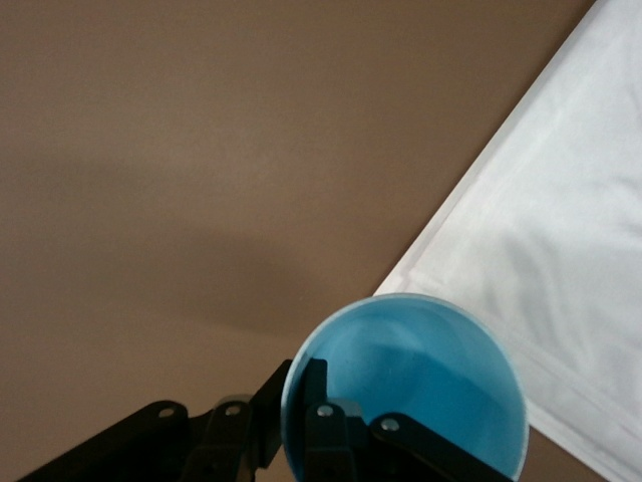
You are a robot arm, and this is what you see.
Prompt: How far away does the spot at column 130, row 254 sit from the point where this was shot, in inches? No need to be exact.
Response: About 13 inches from the camera.

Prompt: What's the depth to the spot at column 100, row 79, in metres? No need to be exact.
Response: Roughly 0.32 metres from the viewpoint.

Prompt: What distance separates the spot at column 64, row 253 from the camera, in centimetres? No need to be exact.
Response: Roughly 34 centimetres from the viewpoint.

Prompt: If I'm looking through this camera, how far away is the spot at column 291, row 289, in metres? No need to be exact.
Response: The spot at column 291, row 289 sits about 0.32 metres away.

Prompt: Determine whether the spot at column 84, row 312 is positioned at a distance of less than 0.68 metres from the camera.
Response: yep

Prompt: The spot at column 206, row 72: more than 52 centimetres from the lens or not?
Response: nope

